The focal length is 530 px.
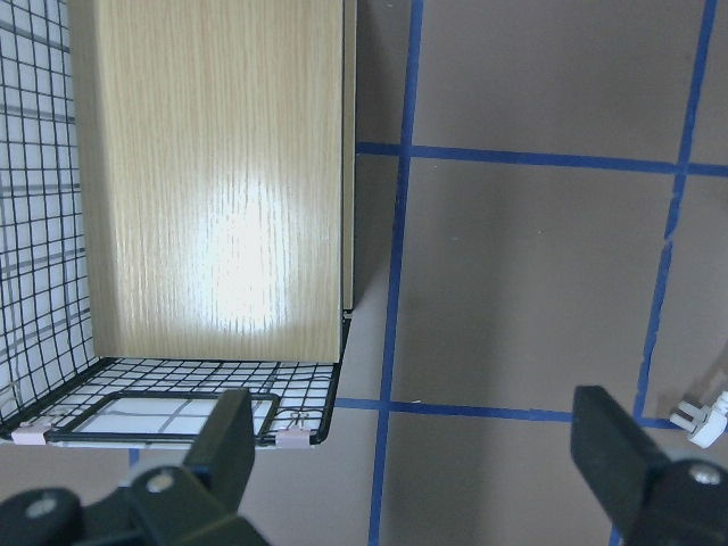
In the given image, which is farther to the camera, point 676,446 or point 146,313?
point 676,446

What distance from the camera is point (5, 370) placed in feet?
1.205

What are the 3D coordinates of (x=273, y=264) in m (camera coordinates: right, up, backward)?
(-0.074, 0.008, -0.416)

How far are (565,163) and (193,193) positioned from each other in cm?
31.5

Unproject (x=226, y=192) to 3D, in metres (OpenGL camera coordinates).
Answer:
(-0.108, 0.063, -0.406)

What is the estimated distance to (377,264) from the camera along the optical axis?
47.1cm

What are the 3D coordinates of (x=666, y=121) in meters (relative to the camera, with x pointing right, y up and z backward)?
(0.260, 0.134, -0.458)

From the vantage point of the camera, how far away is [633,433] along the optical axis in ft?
0.372

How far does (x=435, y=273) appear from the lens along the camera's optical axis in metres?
0.474

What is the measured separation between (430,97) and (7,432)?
40.0 cm

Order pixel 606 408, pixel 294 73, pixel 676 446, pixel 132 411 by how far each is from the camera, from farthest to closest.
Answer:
pixel 676 446, pixel 294 73, pixel 132 411, pixel 606 408

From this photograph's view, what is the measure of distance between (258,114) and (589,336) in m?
0.344

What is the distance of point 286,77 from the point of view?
39.6 centimetres

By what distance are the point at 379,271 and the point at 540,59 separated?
229mm

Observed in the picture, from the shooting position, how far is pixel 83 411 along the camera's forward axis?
14.54 inches

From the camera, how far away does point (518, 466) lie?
49.3 centimetres

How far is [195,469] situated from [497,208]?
404 mm

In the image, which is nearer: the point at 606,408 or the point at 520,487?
the point at 606,408

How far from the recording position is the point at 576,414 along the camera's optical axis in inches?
5.43

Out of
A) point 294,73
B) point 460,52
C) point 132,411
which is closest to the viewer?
point 132,411

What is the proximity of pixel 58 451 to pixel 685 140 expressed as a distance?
636mm

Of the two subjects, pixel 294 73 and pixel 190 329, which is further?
pixel 190 329

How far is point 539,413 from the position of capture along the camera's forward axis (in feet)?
1.600
